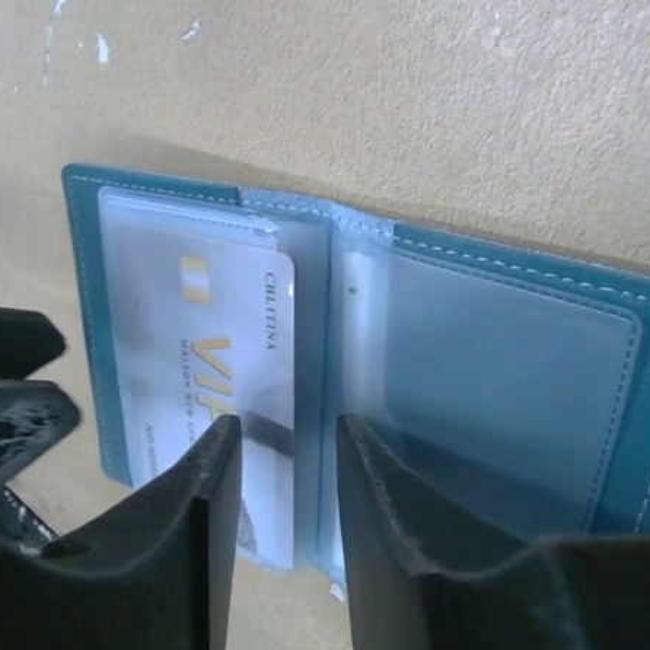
From the camera's view, is the card holder at <525, 363> to the right of my hand? Write 1 for yes and 0 for no. 1
Locate the silvery-grey VIP credit card at <198, 290> first; is the card holder at <525, 363> on its left or right side in the image? right
Would the fingertips overshoot the level of the silvery-grey VIP credit card at <198, 290> were the gripper moved 1 cm forward along its axis? Write 1 for yes and 0 for no. 0
